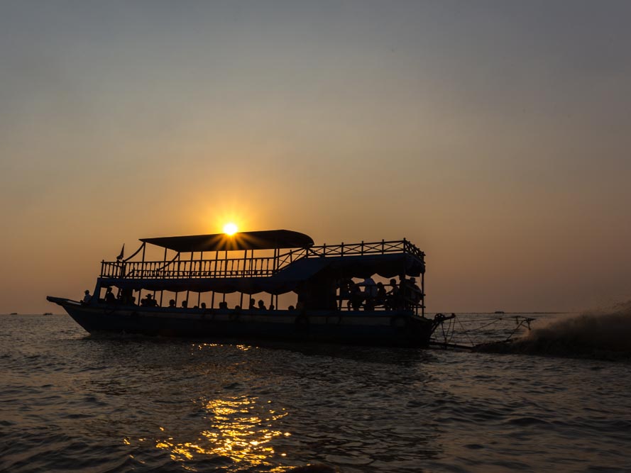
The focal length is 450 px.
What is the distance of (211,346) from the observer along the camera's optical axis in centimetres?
2258

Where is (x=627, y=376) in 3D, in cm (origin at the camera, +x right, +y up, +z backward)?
(992, -445, -1436)

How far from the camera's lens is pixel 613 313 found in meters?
22.9

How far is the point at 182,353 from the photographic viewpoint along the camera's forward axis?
1920 cm

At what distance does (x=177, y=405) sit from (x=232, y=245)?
2029 cm

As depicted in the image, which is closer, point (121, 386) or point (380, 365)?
point (121, 386)

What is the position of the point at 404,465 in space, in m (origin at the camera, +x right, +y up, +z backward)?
(1.19, -3.09, -6.05)

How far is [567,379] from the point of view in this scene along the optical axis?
44.7 ft

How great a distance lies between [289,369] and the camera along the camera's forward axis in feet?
48.5

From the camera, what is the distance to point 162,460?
6152 mm

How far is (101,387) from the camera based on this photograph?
11.7 meters

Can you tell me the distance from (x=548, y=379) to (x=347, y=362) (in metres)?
6.63

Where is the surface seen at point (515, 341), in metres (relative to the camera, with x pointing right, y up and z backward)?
(10.71, -5.65, -24.13)

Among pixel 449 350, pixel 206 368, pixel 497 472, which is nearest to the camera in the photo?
pixel 497 472

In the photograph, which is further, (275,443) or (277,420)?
(277,420)

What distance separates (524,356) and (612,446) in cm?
1514

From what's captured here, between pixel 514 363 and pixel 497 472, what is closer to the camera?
pixel 497 472

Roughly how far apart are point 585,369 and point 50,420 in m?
16.3

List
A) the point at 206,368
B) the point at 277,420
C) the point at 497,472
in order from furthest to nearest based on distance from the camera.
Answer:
the point at 206,368
the point at 277,420
the point at 497,472

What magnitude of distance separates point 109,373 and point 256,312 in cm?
1208

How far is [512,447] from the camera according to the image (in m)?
6.91

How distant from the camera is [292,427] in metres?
7.94

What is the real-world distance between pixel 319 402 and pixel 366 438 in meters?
2.82
